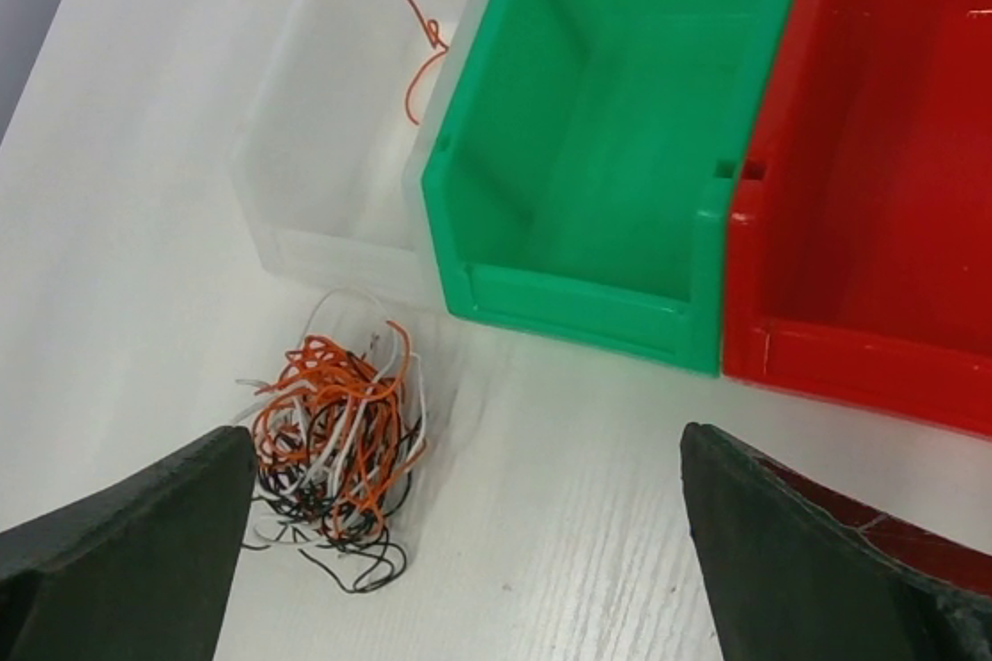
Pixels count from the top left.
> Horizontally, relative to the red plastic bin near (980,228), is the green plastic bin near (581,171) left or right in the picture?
Left
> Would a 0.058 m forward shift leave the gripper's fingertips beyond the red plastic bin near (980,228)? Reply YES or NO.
NO
